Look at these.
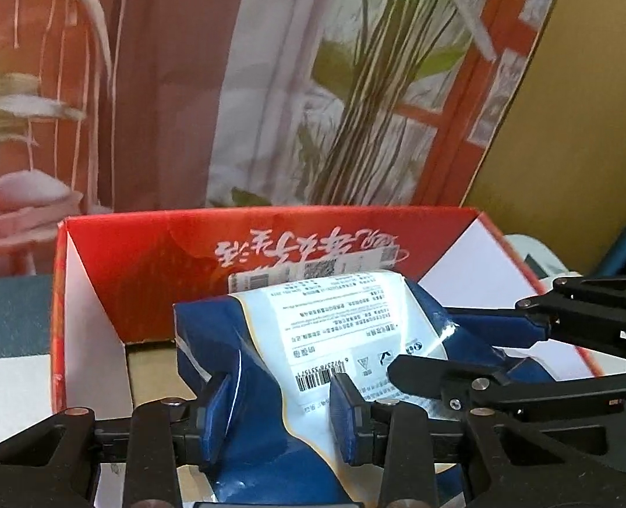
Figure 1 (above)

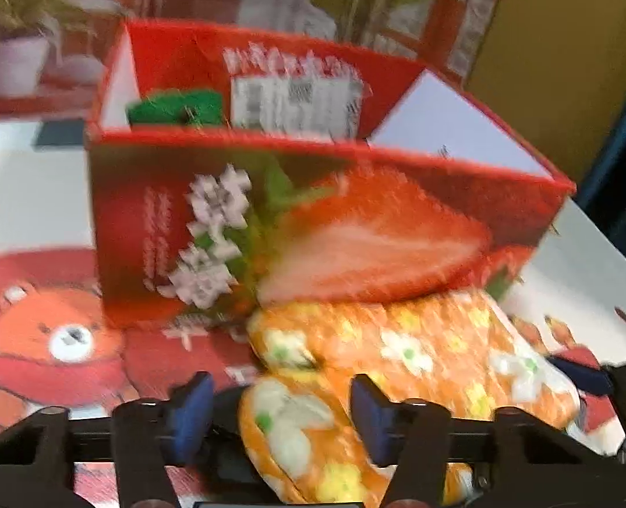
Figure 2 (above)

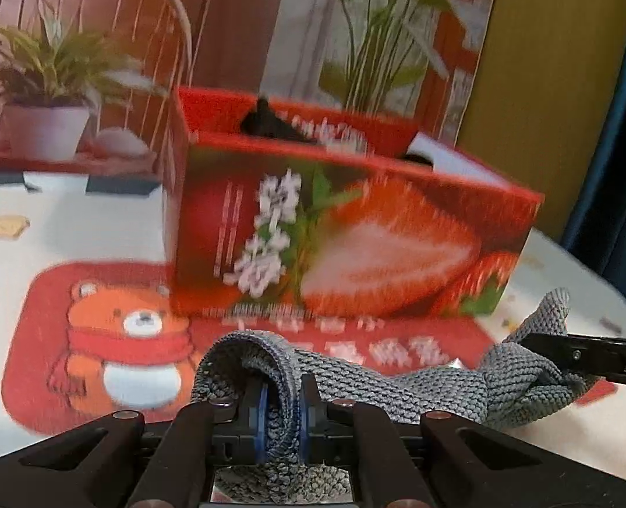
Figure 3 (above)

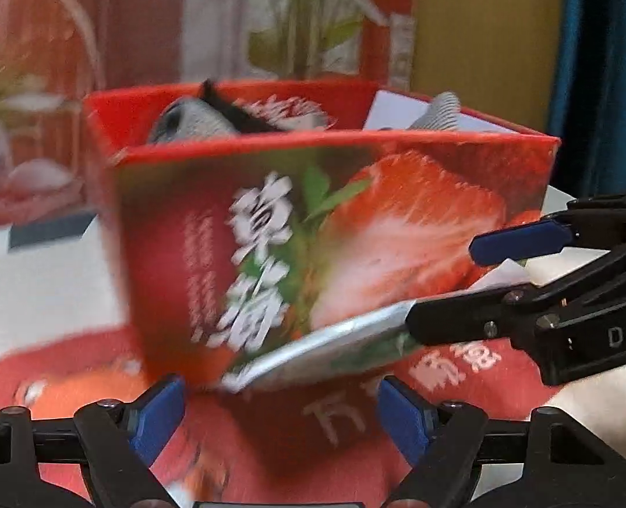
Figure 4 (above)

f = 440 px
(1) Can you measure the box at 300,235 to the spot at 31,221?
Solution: 48 cm
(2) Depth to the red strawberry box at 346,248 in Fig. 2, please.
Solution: 23 cm
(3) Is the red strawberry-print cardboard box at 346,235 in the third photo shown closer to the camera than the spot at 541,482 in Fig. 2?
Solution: no
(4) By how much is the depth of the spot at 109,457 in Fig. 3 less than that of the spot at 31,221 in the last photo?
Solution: 43 cm
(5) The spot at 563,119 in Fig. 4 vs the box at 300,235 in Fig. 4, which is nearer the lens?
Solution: the box at 300,235 in Fig. 4
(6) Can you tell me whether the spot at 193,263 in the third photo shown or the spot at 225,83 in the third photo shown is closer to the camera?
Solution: the spot at 193,263 in the third photo shown
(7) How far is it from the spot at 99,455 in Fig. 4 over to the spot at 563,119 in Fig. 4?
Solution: 82 cm
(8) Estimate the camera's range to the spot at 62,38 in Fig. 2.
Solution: 44 cm
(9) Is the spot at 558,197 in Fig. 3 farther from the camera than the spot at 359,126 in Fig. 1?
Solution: yes
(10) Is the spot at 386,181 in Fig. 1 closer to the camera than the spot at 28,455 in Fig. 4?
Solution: no
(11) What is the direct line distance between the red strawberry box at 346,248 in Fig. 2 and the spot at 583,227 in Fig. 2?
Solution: 45 cm
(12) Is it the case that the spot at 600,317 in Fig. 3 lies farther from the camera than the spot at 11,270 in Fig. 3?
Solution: yes
